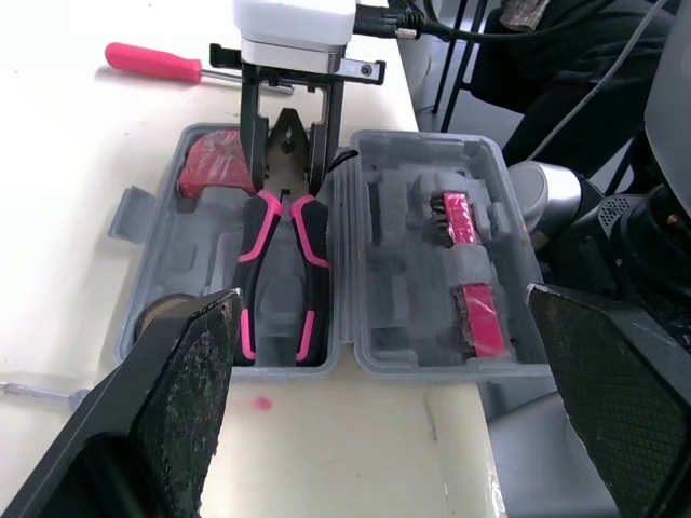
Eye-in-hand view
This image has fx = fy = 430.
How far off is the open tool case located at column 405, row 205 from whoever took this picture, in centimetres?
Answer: The depth is 28.7 centimetres.
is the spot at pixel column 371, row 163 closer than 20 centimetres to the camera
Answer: no
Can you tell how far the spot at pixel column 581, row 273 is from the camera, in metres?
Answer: The depth is 0.355 metres.
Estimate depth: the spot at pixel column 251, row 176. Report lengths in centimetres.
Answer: Roughly 27.3 centimetres.
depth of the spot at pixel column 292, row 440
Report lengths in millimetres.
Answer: Looks like 216 millimetres.
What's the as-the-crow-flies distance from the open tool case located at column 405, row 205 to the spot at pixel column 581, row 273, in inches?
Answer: The distance is about 7.0 inches.
